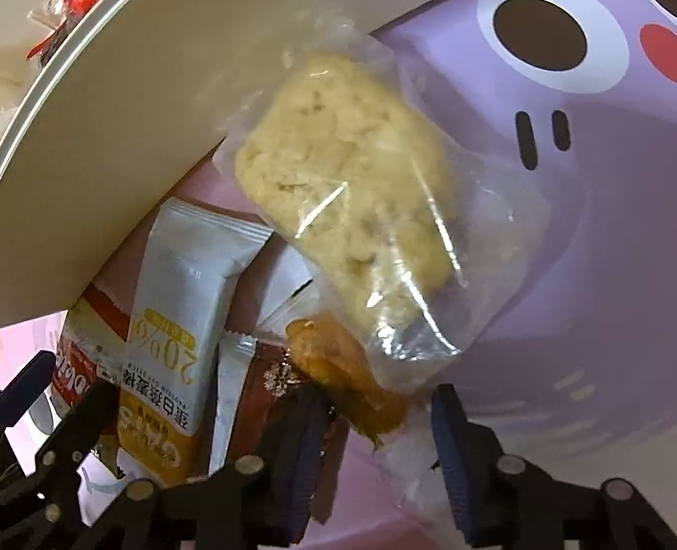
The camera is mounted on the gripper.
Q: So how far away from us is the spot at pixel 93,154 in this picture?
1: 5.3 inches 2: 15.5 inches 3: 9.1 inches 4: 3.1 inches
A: 4
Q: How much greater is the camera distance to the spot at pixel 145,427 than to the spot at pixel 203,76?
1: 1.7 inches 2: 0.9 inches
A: 1
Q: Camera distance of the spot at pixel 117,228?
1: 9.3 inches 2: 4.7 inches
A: 2
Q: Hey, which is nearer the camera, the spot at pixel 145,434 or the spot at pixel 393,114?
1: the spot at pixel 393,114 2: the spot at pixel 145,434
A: 1
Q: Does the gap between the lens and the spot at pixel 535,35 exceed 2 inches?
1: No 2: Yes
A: 2
